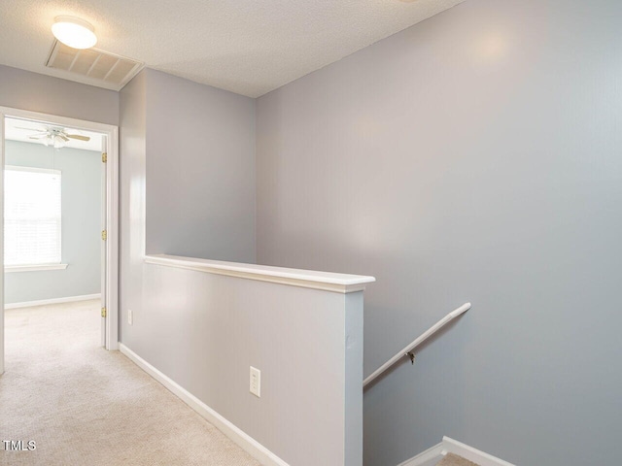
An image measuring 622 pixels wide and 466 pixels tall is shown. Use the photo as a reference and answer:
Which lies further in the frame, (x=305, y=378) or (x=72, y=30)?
(x=72, y=30)

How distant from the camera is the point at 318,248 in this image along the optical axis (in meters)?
2.92

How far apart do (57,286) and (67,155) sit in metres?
2.06

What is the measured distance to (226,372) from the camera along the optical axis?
1993 millimetres

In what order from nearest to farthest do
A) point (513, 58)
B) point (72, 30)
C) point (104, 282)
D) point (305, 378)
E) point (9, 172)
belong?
1. point (305, 378)
2. point (513, 58)
3. point (72, 30)
4. point (104, 282)
5. point (9, 172)

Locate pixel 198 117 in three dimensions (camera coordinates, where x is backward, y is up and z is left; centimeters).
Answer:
(-320, 104, 102)

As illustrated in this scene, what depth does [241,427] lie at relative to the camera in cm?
189

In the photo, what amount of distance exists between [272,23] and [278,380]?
212 cm

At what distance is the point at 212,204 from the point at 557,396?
284 centimetres

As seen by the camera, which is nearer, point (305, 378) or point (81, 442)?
point (305, 378)

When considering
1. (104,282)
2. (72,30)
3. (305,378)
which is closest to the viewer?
(305,378)

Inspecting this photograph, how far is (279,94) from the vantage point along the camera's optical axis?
333 centimetres

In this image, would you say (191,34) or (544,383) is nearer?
(544,383)

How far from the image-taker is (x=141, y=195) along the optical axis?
2.93 metres

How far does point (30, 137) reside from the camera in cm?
443

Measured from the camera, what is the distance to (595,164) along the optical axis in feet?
5.19

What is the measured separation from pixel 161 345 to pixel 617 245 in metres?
2.79

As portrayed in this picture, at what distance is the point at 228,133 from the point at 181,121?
18.9 inches

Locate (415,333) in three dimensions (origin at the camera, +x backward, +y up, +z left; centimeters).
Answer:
(-225, -64, -67)

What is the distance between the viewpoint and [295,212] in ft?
10.3

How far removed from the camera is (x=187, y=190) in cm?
311

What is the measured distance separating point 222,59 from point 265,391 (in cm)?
242

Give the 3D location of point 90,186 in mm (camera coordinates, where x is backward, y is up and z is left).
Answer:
(-5797, 758, 3615)
